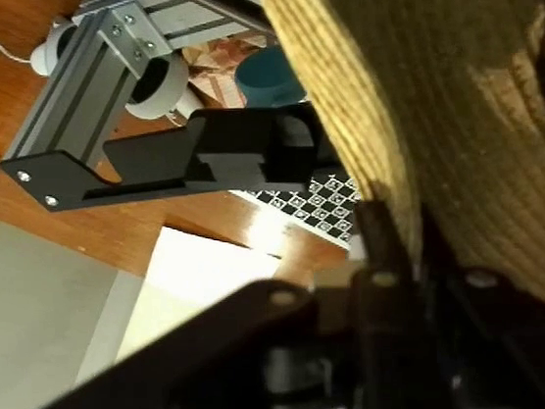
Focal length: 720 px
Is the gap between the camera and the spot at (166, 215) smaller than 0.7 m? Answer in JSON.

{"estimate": false}

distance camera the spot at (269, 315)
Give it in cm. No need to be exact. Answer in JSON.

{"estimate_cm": 12}

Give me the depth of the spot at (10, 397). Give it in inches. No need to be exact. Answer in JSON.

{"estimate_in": 93}

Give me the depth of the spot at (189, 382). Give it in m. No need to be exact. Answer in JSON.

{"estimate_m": 0.10}

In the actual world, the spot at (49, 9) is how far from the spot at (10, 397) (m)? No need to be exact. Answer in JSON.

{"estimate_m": 1.83}

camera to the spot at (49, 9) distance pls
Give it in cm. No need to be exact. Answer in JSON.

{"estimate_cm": 87}

